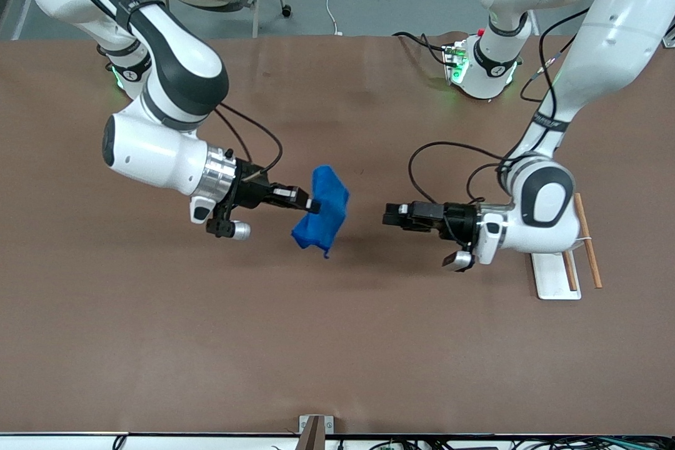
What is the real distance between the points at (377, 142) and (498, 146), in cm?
36.2
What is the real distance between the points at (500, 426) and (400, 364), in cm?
26.2
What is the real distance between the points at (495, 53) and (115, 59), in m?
1.06
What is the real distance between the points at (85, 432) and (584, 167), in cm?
151.6
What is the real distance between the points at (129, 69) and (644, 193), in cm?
150.9
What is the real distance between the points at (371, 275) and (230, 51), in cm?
88.6
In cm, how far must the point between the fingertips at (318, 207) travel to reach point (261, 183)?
14.6
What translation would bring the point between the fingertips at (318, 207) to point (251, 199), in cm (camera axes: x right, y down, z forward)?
-10.9, -0.9, -10.5
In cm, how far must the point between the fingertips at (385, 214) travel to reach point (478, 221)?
17.5
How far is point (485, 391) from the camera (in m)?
0.99
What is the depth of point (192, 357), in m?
1.03
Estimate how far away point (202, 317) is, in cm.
106.3
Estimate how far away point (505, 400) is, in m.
0.98
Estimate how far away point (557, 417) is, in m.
0.96
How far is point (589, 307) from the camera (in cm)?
105.5
